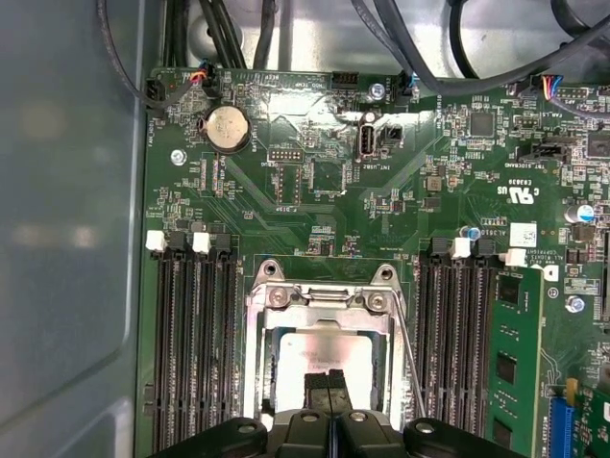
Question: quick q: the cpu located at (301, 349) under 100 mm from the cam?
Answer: No

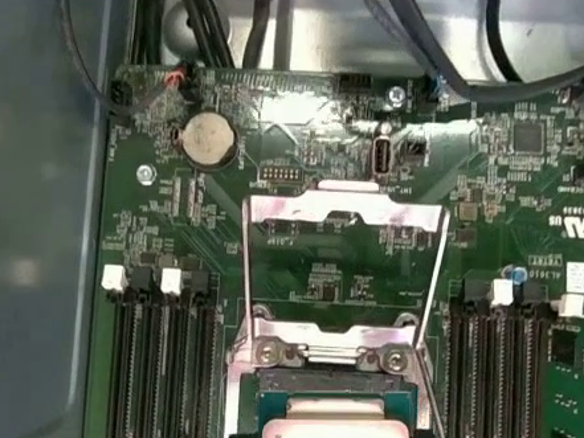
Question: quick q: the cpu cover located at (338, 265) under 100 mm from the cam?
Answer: No

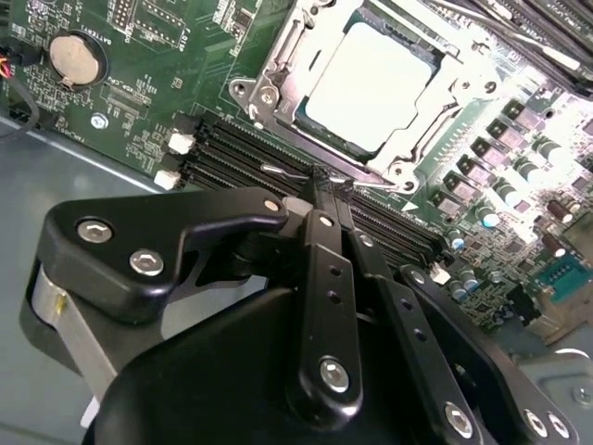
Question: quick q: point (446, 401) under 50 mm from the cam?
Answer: No

